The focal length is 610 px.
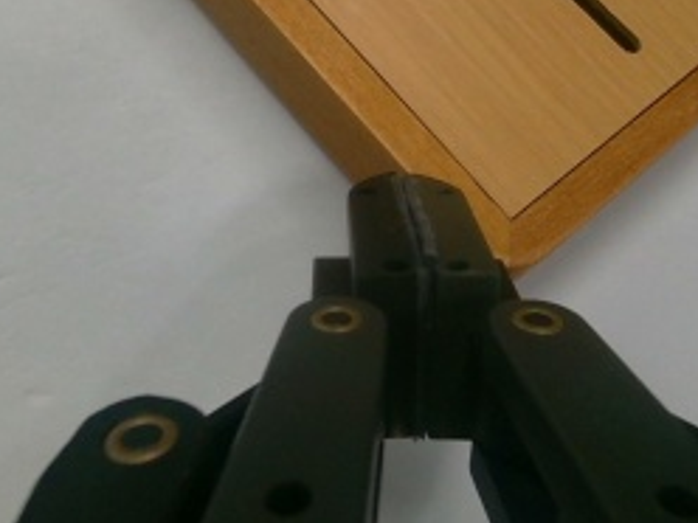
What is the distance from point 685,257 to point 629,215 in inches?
0.61

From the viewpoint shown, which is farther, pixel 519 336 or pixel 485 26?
pixel 485 26

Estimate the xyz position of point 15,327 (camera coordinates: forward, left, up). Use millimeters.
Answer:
(105, 57, -11)

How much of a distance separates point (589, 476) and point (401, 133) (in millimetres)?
66

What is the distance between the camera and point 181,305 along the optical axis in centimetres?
11.1

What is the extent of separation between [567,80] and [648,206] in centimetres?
4.1

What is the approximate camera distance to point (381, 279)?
0.08 meters

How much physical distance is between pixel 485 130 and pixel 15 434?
0.306ft

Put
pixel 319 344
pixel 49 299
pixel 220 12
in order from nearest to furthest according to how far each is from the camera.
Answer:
1. pixel 319 344
2. pixel 49 299
3. pixel 220 12

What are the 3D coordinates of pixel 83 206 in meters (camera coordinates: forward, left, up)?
(0.114, 0.049, 0.010)

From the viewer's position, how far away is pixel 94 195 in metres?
0.12

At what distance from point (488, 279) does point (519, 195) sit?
31 mm

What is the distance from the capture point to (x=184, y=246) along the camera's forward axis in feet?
0.38

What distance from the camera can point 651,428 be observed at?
5.8 centimetres

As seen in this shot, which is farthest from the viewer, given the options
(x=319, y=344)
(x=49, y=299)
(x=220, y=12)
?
(x=220, y=12)

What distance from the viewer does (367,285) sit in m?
0.08

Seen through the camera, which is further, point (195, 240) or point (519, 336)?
point (195, 240)

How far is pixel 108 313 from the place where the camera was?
0.11 m

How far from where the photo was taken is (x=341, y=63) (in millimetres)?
107

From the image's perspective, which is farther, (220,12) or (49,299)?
(220,12)

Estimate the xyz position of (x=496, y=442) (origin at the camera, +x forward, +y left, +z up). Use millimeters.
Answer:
(74, -18, -22)

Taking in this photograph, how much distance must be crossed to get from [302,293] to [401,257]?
0.04 m

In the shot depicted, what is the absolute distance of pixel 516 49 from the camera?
0.382 ft
